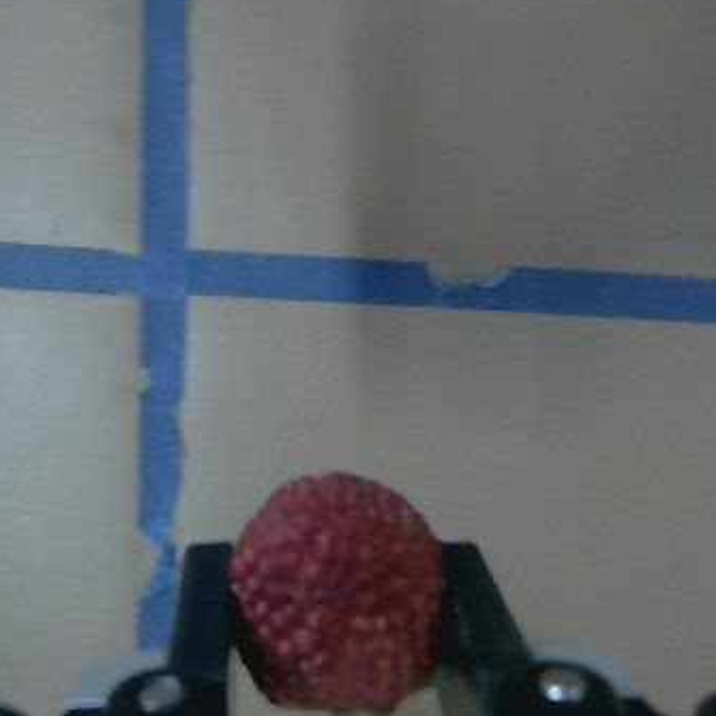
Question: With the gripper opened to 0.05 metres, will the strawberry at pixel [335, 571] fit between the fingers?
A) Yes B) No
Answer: A

